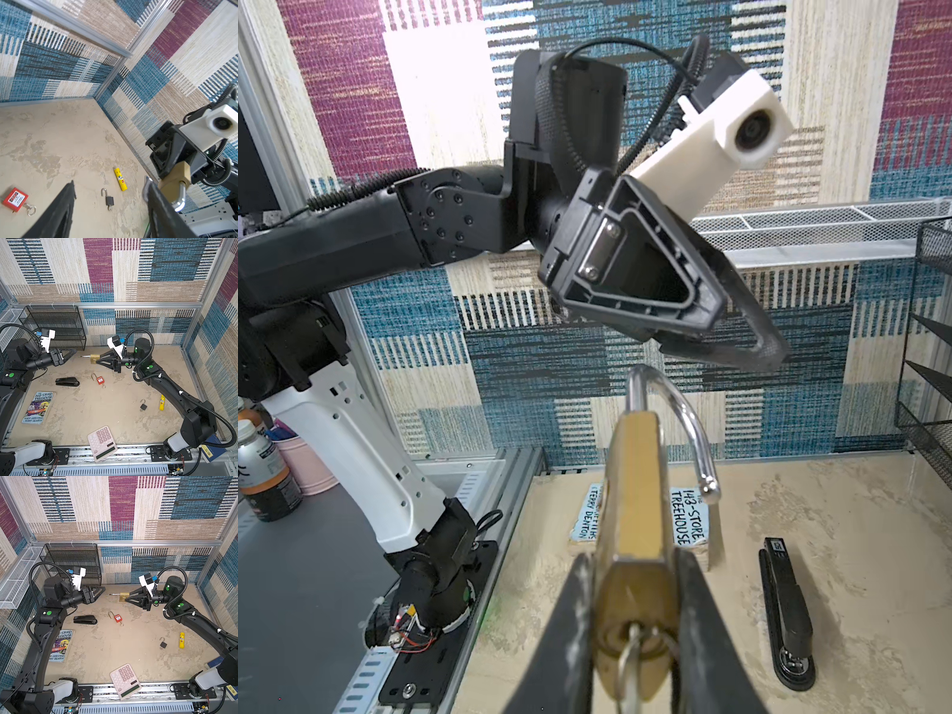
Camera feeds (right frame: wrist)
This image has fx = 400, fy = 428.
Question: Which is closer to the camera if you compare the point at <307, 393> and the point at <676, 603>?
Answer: point at <676, 603>

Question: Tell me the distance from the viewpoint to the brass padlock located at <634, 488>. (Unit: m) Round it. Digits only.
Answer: 0.08

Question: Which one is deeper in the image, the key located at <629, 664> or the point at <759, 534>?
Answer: point at <759, 534>

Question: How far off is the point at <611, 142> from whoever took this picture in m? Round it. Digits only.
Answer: 0.26

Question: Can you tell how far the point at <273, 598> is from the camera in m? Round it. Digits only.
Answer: 0.61

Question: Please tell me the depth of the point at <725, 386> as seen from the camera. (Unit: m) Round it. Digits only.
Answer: 0.72

